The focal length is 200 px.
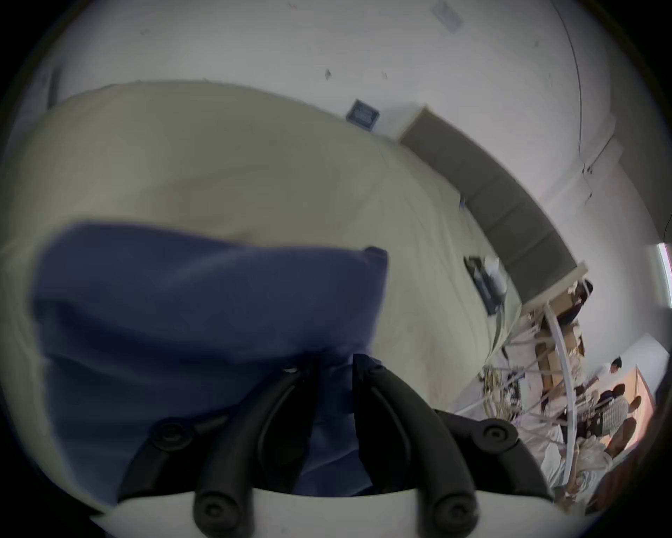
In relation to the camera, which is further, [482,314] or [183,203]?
[482,314]

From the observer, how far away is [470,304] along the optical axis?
0.327 meters

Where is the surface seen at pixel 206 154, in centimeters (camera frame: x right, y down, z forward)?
(-16.2, -14.4, 18.9)

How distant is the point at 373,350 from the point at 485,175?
895 mm

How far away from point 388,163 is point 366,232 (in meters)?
0.413

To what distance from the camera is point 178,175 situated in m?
0.151

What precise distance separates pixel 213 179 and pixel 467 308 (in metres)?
0.430

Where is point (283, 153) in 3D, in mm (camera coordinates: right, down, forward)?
(-82, -182, 275)

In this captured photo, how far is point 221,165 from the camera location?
7.54 inches

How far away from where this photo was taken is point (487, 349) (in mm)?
284

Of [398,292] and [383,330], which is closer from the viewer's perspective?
[383,330]

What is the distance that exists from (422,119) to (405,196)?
34.88 inches

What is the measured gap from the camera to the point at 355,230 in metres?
0.249

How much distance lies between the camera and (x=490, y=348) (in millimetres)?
292

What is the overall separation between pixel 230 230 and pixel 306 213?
0.295 feet

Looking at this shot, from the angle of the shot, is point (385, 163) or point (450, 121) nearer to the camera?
point (385, 163)

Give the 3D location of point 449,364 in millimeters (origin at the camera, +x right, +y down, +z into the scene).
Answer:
(143, 121, 207)

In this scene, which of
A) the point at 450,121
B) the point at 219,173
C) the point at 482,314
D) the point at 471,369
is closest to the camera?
the point at 219,173

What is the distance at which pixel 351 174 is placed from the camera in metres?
0.348

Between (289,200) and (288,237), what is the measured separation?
5.8cm

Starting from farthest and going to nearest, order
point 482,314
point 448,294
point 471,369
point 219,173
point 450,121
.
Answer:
1. point 450,121
2. point 482,314
3. point 448,294
4. point 471,369
5. point 219,173

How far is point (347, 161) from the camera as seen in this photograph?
379mm

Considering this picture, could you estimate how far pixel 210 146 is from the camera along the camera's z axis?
0.201m
